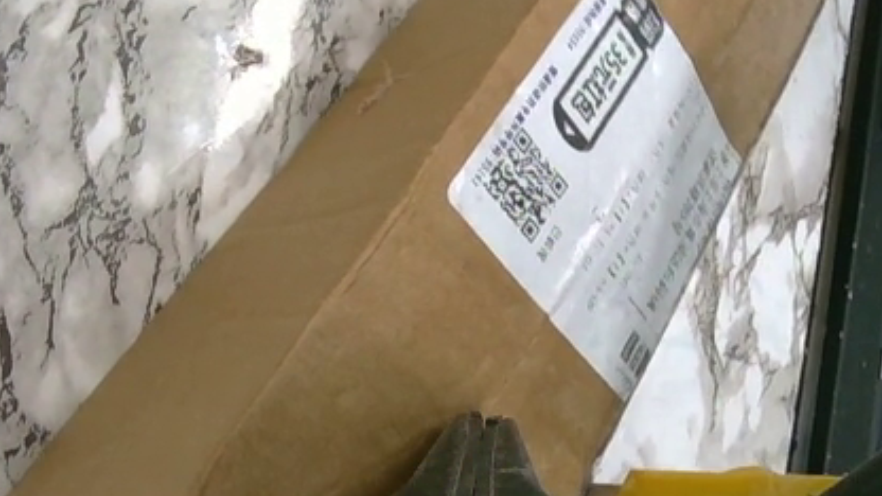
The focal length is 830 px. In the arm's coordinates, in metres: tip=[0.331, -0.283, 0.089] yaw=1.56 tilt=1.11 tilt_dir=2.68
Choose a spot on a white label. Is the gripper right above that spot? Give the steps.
White label: at (598, 183)
Going straight down, the gripper lands at: (293, 424)
Gap right in the image: about 0.029 m
Gap up in the image: about 0.050 m
Image right, in the arm's axes = (cos(yaw), sin(yaw)) = (cos(1.56), sin(1.56)) = (0.011, 1.000)
Image up, in the arm's axes = (-sin(yaw), cos(yaw)) = (-1.000, 0.011)
Move = gap right * image right + gap up * image up = 0.029 * (0.011, 1.000) + 0.050 * (-1.000, 0.011) = (-0.050, 0.030) m
Target = tip + move = (0.331, -0.283) + (-0.050, 0.030) = (0.281, -0.253) m
Length of the move = sqrt((-0.050)^2 + 0.030^2) = 0.058 m
Lined up (within 0.02 m)? 0.058 >= 0.02, so no
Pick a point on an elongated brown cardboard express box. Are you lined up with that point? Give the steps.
Elongated brown cardboard express box: at (475, 242)
Going straight down, the gripper lands at: (293, 424)
Gap right in the image: about -0.002 m
Gap up in the image: about 0.035 m
Image right, in the arm's axes = (cos(yaw), sin(yaw)) = (cos(1.56), sin(1.56)) = (0.011, 1.000)
Image up, in the arm's axes = (-sin(yaw), cos(yaw)) = (-1.000, 0.011)
Move = gap right * image right + gap up * image up = -0.002 * (0.011, 1.000) + 0.035 * (-1.000, 0.011) = (-0.035, -0.002) m
Target = tip + move = (0.331, -0.283) + (-0.035, -0.002) = (0.296, -0.285) m
Length of the move = sqrt((-0.035)^2 + (-0.002)^2) = 0.035 m
Lined up (within 0.02 m)? 0.035 >= 0.02, so no
